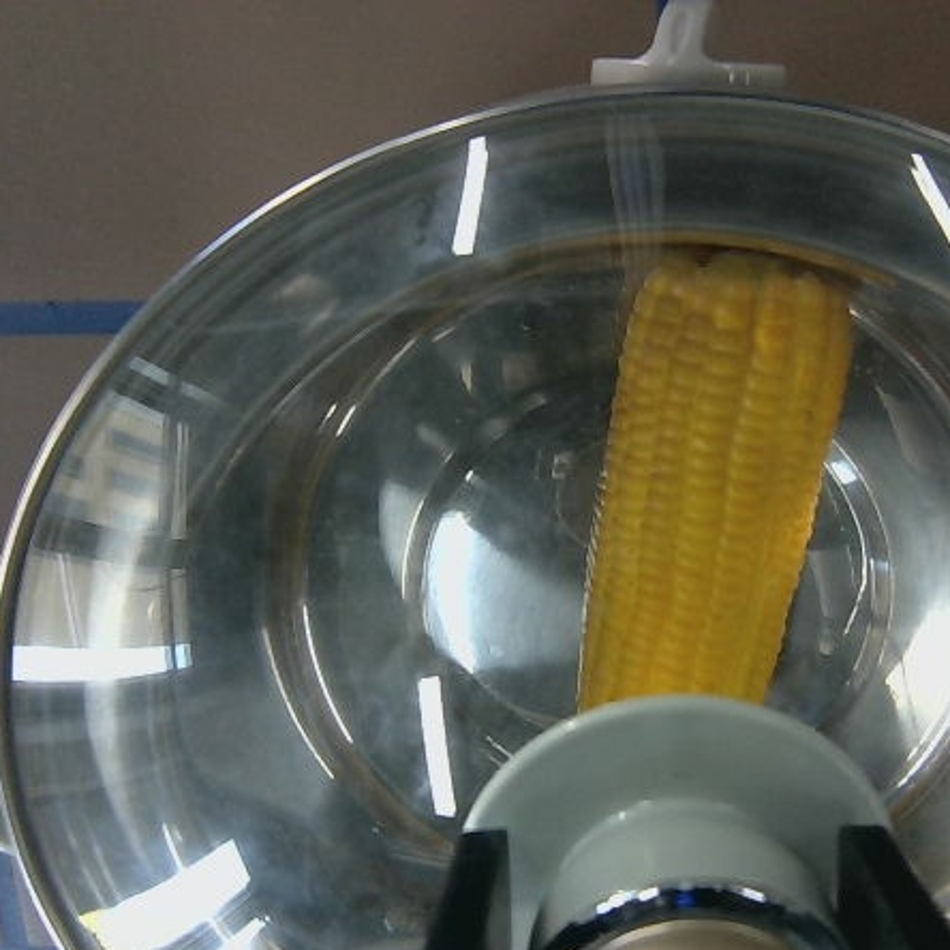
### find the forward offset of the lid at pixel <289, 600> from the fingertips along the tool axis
8.0 cm

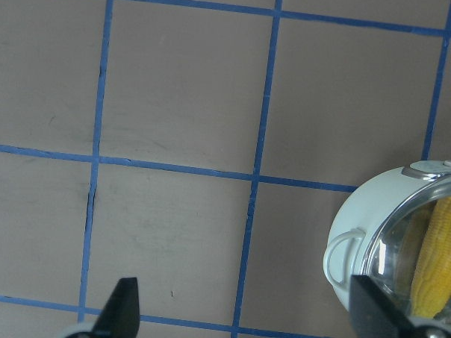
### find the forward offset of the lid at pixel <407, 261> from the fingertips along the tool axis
31.3 cm

